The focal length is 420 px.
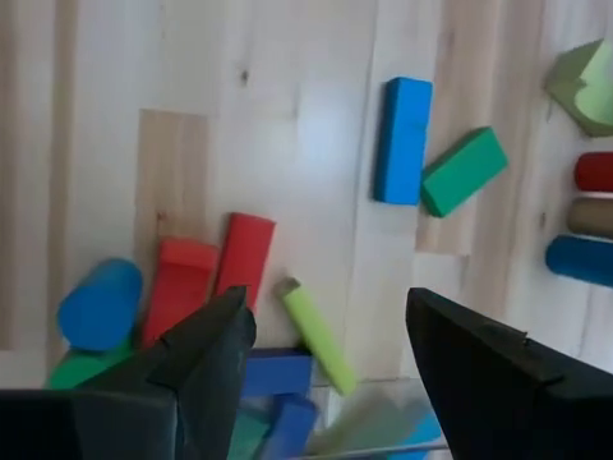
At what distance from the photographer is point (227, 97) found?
23.3 centimetres

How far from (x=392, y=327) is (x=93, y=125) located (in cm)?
22.1

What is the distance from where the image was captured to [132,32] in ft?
0.705

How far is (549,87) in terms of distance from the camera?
28.6cm

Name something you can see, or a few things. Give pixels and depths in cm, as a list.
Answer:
- blue bar (402, 124): 24.9 cm
- green block (465, 171): 26.4 cm

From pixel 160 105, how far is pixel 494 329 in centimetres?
20.4

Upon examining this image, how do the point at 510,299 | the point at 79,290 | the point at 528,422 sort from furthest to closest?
1. the point at 510,299
2. the point at 79,290
3. the point at 528,422

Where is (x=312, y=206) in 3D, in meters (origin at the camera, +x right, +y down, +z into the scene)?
(0.003, -0.014, 0.255)

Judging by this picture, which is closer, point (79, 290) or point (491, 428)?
point (491, 428)

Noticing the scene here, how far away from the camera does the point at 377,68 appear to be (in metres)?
0.255

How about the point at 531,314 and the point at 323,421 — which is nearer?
the point at 323,421

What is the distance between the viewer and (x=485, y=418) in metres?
0.073

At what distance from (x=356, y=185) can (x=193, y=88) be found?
0.113 meters

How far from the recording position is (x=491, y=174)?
269 millimetres

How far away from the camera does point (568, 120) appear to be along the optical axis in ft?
0.980

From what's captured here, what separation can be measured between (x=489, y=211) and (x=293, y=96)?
15.8 cm

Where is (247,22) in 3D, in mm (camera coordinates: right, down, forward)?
(-34, -117, 230)

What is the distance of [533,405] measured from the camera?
6.1cm
